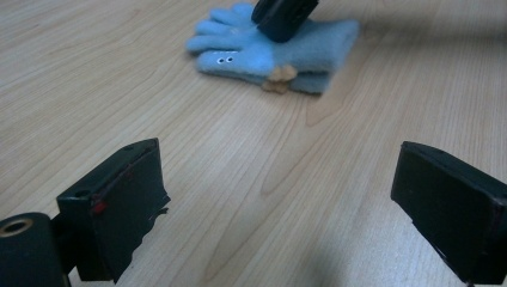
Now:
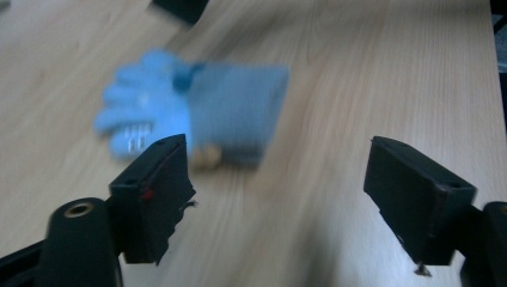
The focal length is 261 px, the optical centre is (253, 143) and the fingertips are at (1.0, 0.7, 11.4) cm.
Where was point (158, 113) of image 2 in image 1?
[245, 42]
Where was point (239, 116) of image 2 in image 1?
[318, 44]
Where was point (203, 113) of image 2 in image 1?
[287, 43]
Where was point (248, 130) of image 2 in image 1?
[325, 54]
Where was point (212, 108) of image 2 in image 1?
[294, 40]
